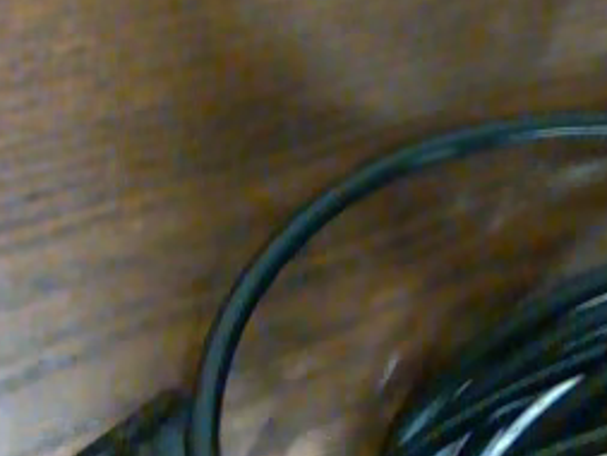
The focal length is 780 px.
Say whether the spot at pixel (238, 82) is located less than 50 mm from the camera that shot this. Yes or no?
No

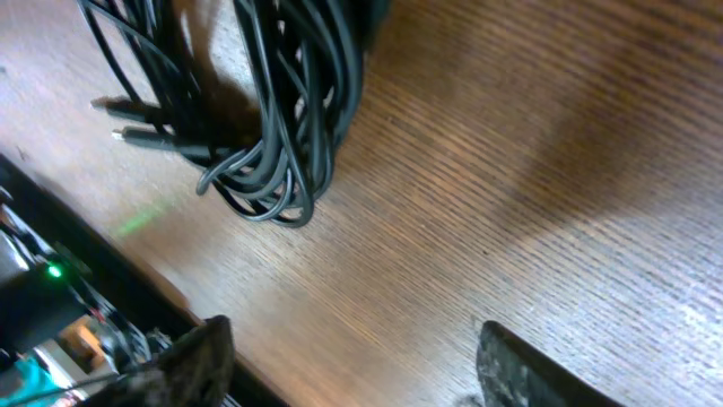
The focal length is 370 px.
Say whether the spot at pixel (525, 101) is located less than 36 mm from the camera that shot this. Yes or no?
No

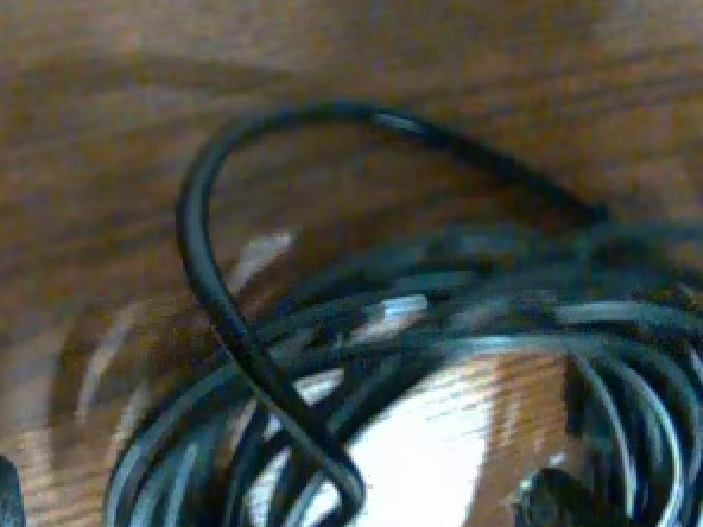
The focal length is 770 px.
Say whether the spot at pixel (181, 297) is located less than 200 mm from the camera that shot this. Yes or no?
Yes

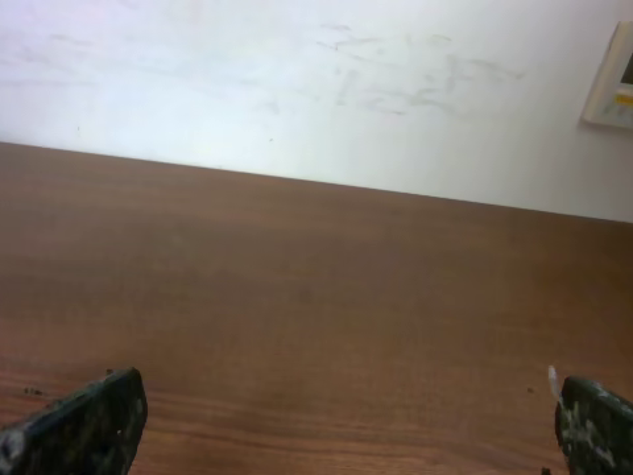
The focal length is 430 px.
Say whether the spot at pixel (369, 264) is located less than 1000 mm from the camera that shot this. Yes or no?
Yes

